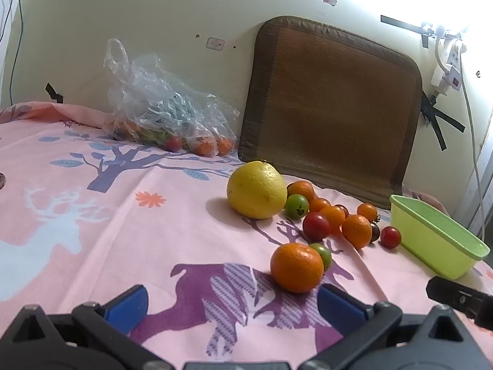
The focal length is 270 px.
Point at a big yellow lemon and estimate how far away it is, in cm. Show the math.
Position in the image: (256, 189)
Opposite edges: (226, 190), (286, 190)
Apparent size = 286 - 226 = 60 px
Actual size ~ 6.1 cm
Depth = focal length * actual size / apparent size = 270 * 6.1 / 60 = 27.4 cm
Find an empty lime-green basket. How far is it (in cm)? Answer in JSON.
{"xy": [436, 240], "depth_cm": 27.5}
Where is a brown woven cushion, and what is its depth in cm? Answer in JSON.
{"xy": [331, 109], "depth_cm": 47.8}
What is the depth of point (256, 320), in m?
0.165
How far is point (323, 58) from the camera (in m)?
0.431
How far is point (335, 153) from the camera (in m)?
0.516
